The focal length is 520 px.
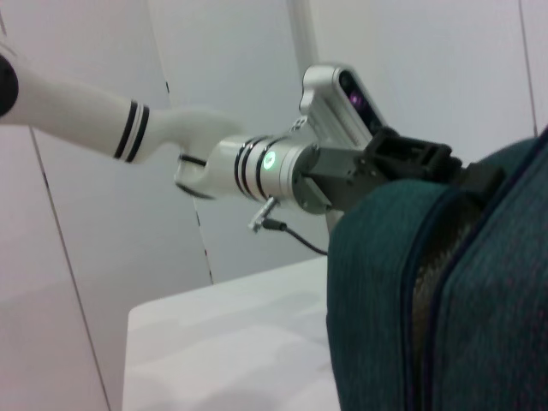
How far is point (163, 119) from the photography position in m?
0.469

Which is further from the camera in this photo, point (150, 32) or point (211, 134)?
point (150, 32)

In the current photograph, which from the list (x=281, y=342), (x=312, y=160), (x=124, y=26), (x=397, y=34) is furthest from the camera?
(x=124, y=26)

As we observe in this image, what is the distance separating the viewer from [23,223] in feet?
4.872

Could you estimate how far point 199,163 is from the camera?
1.576ft

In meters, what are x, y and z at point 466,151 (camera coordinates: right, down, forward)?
(0.305, -0.090, 0.854)

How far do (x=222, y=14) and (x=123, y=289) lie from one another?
85.1 centimetres

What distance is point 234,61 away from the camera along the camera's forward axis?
4.879 ft

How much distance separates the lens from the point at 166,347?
0.579 metres

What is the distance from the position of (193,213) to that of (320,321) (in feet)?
3.342

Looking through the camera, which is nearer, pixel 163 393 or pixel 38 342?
pixel 163 393

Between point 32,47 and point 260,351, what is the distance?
1.255 m

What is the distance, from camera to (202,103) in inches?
58.98

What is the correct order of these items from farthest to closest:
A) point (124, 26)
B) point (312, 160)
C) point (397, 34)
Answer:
point (124, 26), point (397, 34), point (312, 160)

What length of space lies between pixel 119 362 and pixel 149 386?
120.9 cm

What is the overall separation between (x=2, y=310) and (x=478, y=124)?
137.6 cm

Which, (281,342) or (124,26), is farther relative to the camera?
(124,26)

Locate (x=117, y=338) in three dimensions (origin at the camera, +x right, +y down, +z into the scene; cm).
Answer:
(-49.3, 40.1, 159.0)

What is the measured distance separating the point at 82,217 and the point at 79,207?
31 mm

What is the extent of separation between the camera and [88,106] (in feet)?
1.460

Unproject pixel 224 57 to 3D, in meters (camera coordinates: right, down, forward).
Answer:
(-0.157, -0.426, 1.484)

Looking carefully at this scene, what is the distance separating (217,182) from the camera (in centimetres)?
46.6

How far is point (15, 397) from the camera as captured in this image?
1.551m
